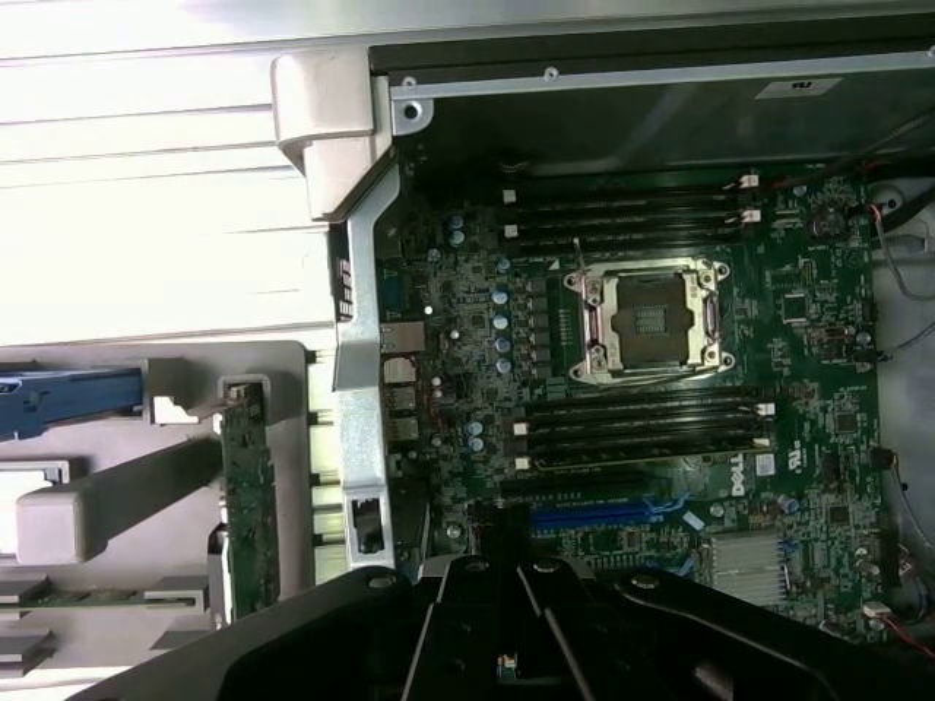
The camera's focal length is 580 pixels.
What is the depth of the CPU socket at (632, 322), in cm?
35.4
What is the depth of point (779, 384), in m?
0.35
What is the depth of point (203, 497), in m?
0.37
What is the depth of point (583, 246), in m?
0.35
